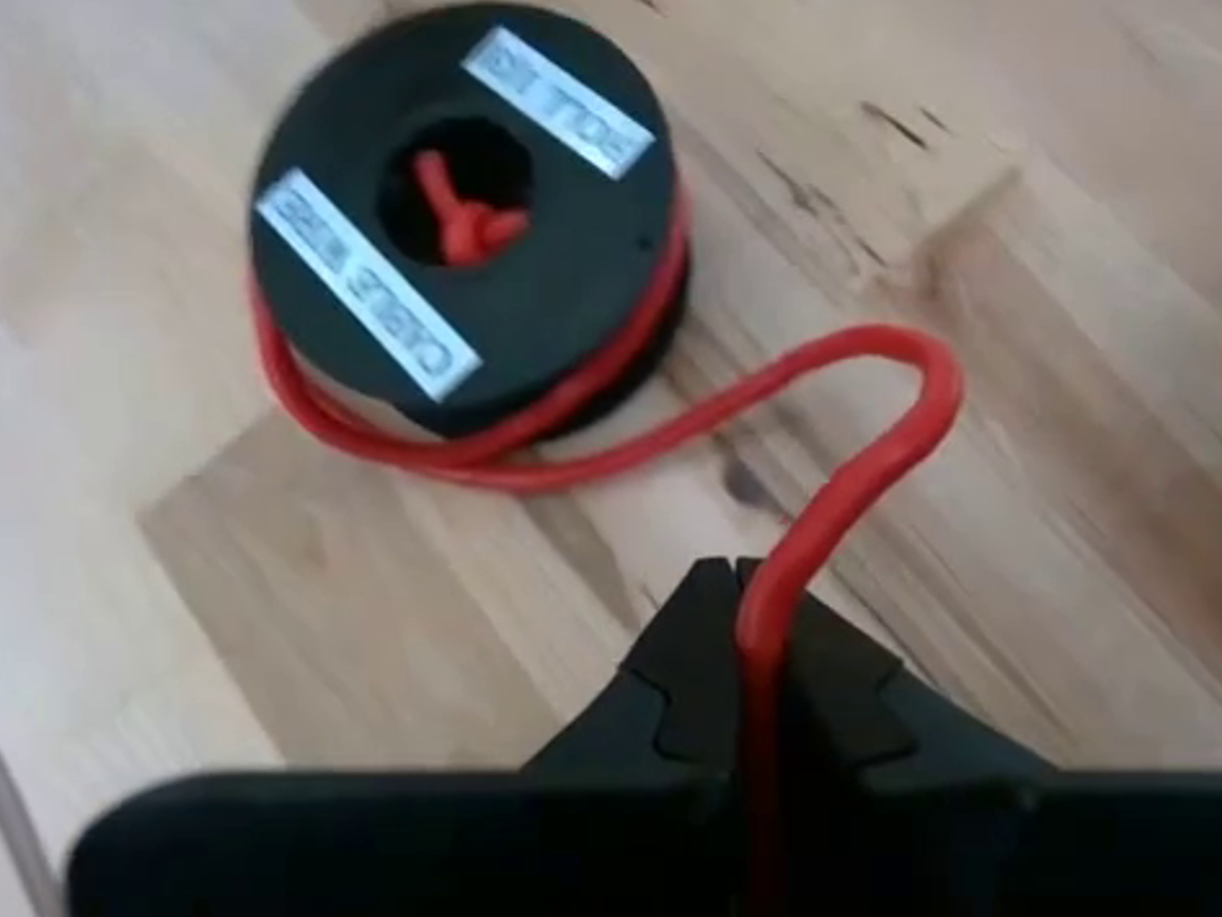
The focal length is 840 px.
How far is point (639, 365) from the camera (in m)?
0.151
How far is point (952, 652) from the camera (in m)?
0.139
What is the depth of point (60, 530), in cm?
16.3
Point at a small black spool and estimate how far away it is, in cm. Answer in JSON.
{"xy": [541, 306], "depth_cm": 12.3}
